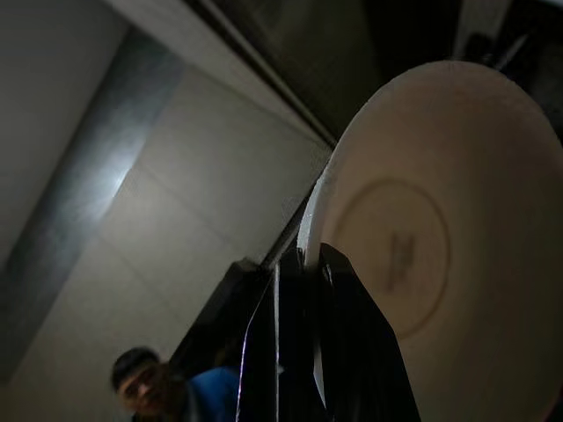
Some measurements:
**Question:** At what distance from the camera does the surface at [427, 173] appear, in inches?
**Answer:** Roughly 6.2 inches.

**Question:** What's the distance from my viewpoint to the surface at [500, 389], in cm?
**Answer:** Close to 15.0 centimeters.

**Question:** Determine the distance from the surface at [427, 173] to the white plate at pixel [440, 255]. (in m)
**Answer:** I'd say 0.039 meters.

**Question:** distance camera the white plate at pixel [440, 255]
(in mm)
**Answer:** Somewhere near 165 millimeters.

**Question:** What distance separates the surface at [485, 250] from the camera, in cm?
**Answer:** Somewhere near 17.0 centimeters.

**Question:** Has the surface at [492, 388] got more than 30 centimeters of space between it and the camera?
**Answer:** Nope

